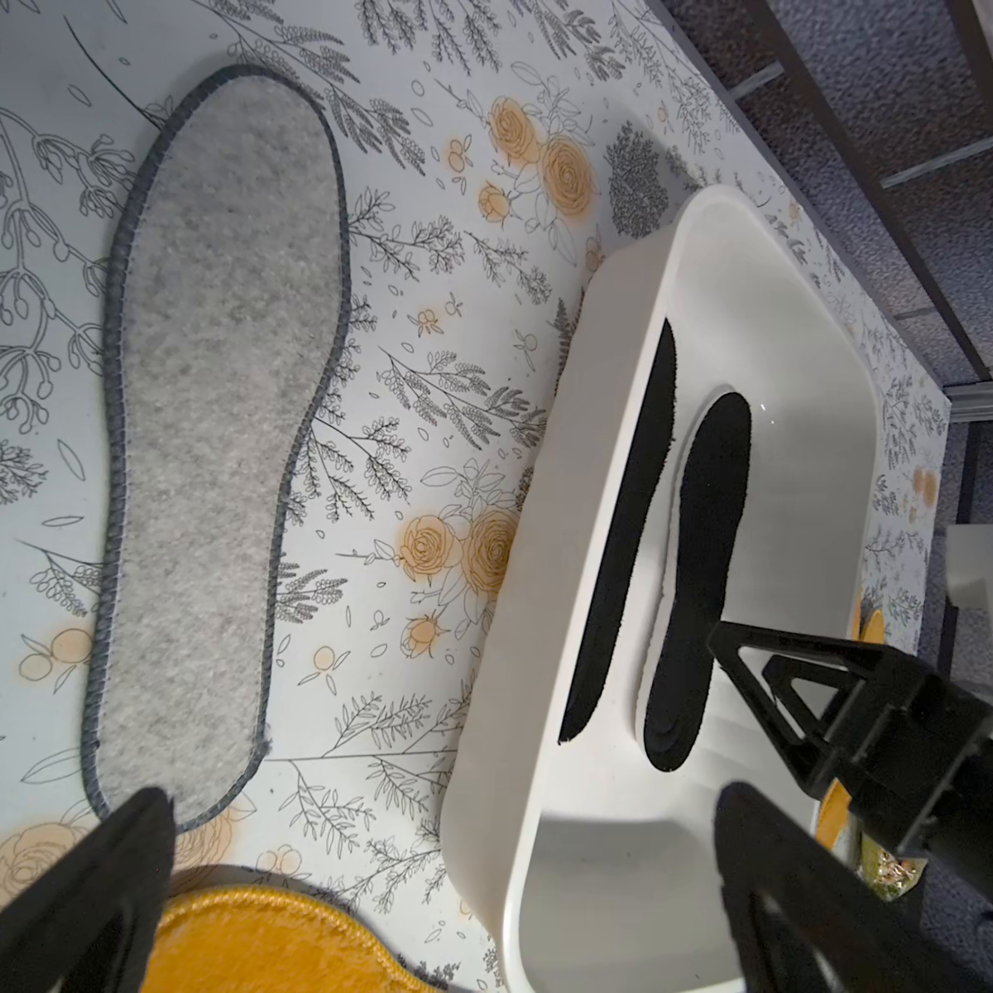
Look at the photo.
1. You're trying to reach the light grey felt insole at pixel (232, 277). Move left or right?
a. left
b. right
a
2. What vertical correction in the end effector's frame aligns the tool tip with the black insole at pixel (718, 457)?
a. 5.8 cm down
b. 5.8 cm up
a
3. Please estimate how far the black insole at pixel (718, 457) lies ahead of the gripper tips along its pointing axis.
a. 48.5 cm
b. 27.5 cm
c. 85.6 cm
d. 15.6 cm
b
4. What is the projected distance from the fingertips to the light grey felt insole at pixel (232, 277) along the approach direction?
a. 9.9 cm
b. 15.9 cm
b
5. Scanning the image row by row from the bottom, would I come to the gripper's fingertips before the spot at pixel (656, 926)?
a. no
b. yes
a
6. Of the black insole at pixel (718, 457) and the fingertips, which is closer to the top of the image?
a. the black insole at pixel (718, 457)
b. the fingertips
a
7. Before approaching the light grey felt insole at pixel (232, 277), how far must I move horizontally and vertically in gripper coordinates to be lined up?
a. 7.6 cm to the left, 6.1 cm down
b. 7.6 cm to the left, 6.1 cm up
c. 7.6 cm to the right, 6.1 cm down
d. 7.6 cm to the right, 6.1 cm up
b
